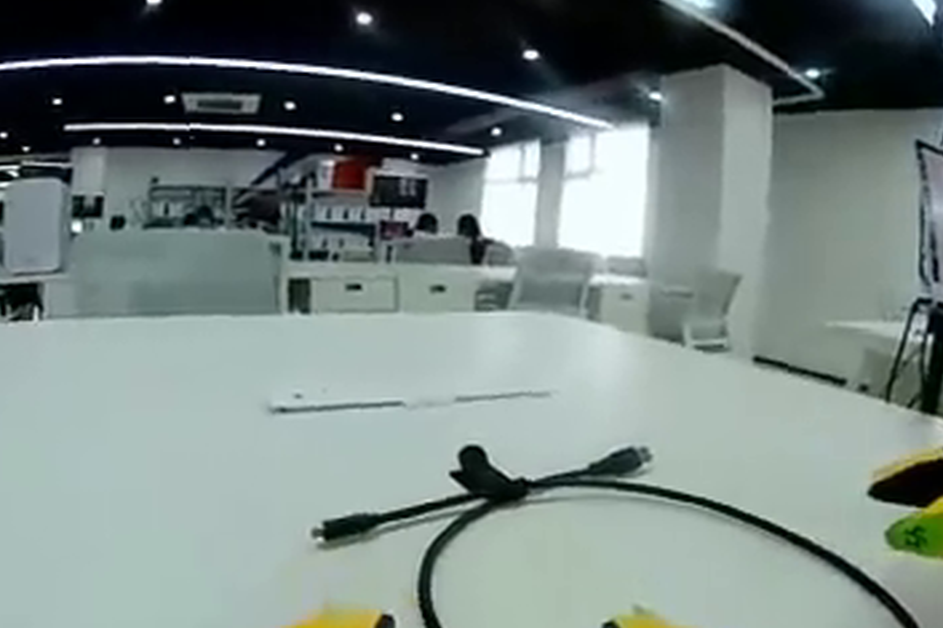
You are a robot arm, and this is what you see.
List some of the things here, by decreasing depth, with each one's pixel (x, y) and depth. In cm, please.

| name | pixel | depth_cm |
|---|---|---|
| gray office chair | [420, 249] | 446.9 |
| gray office chair | [706, 319] | 355.3 |
| white cabinet | [621, 305] | 324.6 |
| gray office chair | [546, 279] | 287.1 |
| white cabinet | [420, 287] | 262.6 |
| white cabinet | [356, 292] | 247.4 |
| gray office chair | [164, 271] | 103.1 |

